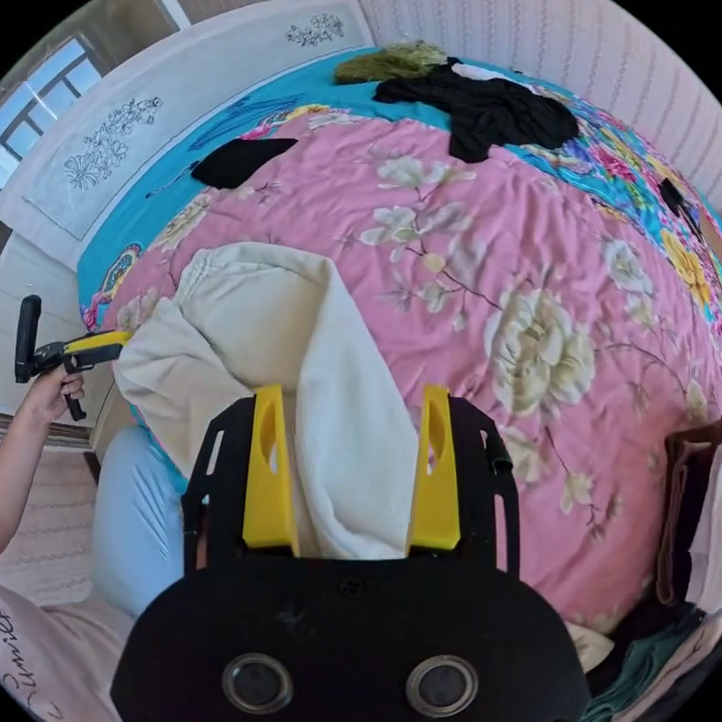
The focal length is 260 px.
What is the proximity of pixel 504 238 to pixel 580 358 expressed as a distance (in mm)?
180

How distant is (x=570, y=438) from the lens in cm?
21.6

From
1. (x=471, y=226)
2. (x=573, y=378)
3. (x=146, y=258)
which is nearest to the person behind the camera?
(x=573, y=378)

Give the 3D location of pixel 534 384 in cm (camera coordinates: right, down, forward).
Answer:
(18.9, 2.2, 24.4)

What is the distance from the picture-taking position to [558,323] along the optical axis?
0.257 metres

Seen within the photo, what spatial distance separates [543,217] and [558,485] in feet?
1.150

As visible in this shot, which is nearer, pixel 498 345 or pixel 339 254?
pixel 498 345

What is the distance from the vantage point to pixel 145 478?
0.300m

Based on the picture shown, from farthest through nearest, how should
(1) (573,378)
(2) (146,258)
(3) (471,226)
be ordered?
(2) (146,258) → (3) (471,226) → (1) (573,378)

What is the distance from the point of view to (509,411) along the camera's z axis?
0.239m

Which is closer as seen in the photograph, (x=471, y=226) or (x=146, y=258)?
(x=471, y=226)

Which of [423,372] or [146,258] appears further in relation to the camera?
[146,258]

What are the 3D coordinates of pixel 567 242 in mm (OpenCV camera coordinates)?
(288, -172, 275)

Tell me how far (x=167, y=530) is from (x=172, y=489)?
0.231ft

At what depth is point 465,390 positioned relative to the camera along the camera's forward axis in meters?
0.253

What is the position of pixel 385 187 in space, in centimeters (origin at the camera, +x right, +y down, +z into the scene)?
(3.9, -26.6, 35.0)

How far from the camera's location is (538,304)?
0.269m

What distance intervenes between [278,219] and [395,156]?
0.225 meters

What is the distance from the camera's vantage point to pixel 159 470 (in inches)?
12.89

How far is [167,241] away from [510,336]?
61.2cm

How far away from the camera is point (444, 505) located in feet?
0.206

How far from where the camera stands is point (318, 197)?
361 millimetres
